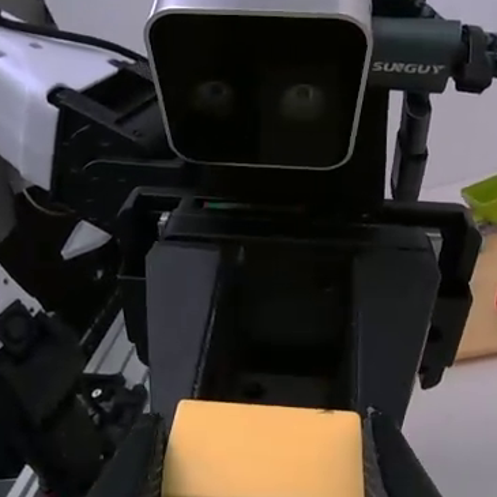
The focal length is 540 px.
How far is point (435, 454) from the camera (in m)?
0.413
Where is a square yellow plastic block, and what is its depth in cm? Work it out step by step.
Location: (262, 489)
Edges: (162, 484), (362, 484)
Apparent size = 362 - 162 = 200 px
Real size ≈ 2.5 cm
Distance = focal length × real size / apparent size = 540 × 2.5 / 200 = 6.8 cm
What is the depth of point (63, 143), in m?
0.229
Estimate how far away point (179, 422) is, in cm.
8.2
